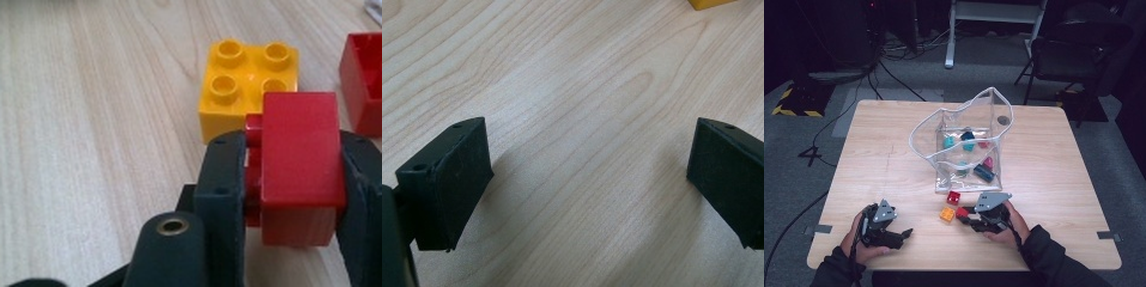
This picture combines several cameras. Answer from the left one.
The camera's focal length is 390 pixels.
Is the point at column 345, row 98 more remote from the camera than the red brick at pixel column 301, row 162? Write 1 for yes and 0 for no.
Answer: 1
whether the yellow four-stud brick at pixel column 248, row 86 is farther from the viewer than the point at column 232, row 16
Write 1 for yes and 0 for no.
Answer: 0
The yellow four-stud brick at pixel column 248, row 86 is how far from the red brick at pixel column 301, row 162?
Answer: 0.055 metres
distance camera the point at column 92, row 202
Answer: 0.132 metres
Tell me the distance from the viewpoint to the point at column 326, row 6.
Answer: 0.171 metres
How far does the point at column 252, row 165 lie from the point of view of this shot?
Answer: 0.083 metres
Report the depth value at the point at column 103, row 108.
Answer: 0.153 metres
What's the distance from my viewpoint to the point at column 129, row 176?
Answer: 0.136 metres
